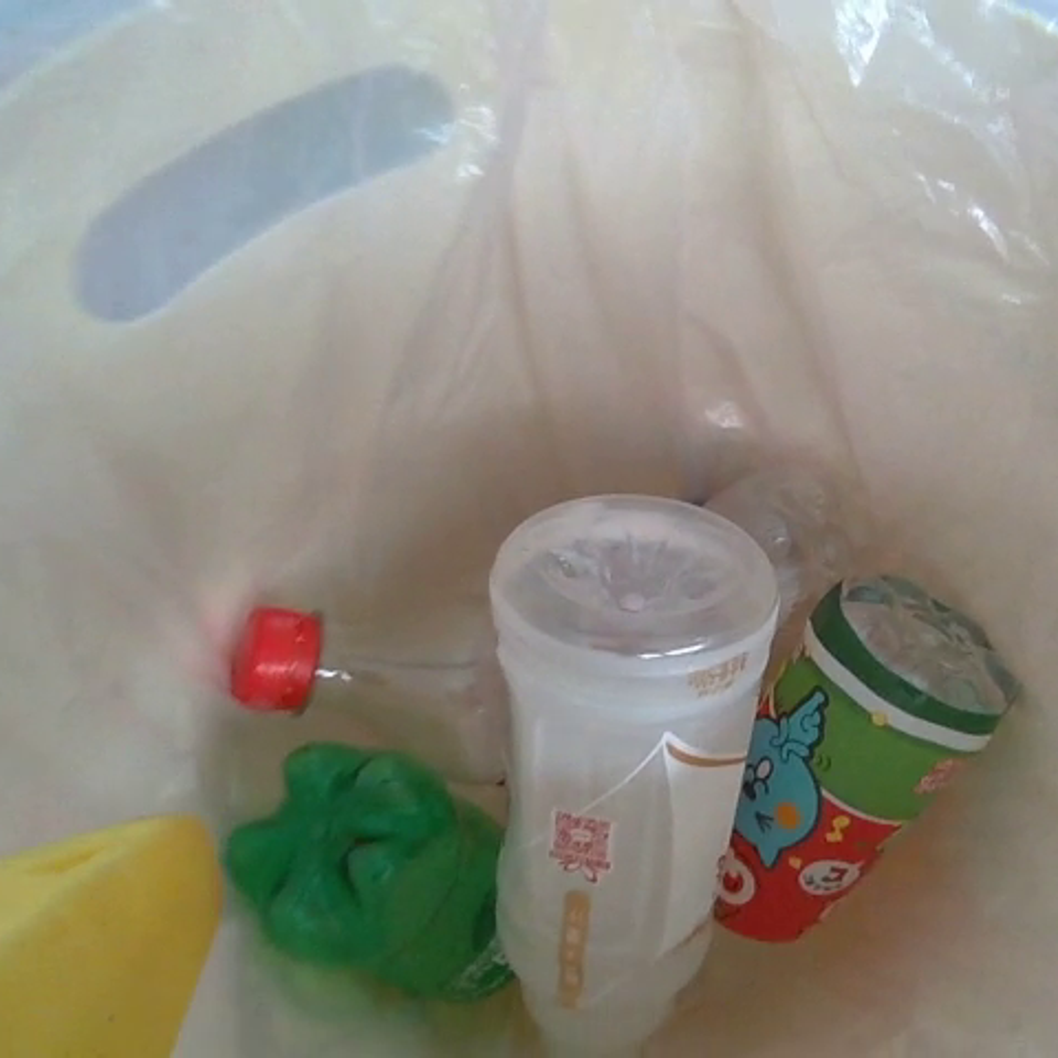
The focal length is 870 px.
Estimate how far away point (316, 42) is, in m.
0.17
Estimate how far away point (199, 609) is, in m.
0.23
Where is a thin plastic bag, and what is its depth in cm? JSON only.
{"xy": [329, 287], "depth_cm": 21.0}
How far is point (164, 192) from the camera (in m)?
0.17
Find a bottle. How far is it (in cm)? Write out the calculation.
Pixel: (633, 600)
Edge pixels: (510, 778), (742, 772)
Apparent size = √((742 − 510)² + (778 − 772)²) = 232 px
Physical size ≈ 5.9 cm
Depth = focal length × physical size / apparent size = 870 × 5.9 / 232 = 22.1 cm
